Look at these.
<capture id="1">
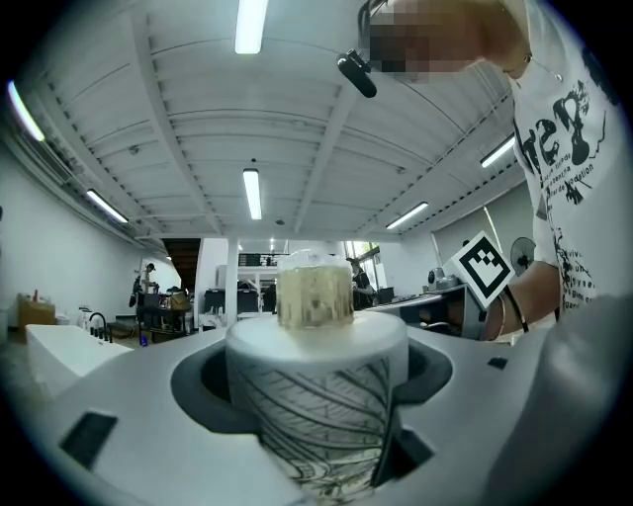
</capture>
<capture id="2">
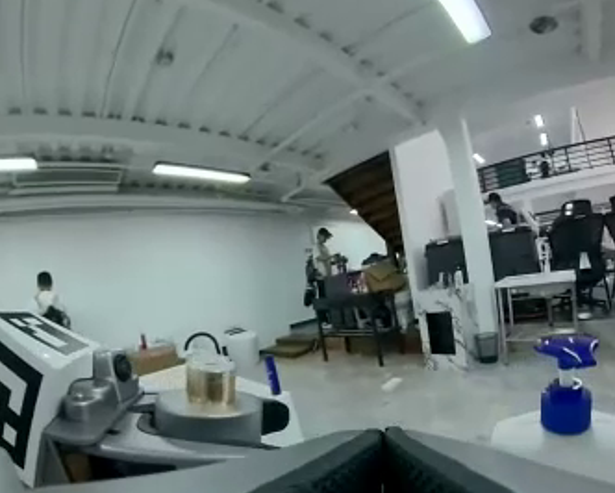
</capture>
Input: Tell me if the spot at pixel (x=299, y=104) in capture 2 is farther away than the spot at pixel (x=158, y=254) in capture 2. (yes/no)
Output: no
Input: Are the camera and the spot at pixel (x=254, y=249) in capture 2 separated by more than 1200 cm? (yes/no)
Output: no
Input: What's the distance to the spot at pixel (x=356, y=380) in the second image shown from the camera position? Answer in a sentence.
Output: It's roughly 295 cm from the lens.
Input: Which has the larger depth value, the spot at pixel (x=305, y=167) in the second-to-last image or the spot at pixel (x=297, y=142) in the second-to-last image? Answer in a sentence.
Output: The farther one is the spot at pixel (x=305, y=167) in the second-to-last image.
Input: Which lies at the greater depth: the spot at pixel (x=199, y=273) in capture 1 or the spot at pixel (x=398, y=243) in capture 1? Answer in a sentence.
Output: The farther one is the spot at pixel (x=398, y=243) in capture 1.
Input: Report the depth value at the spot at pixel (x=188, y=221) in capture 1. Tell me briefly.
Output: Close to 320 cm.
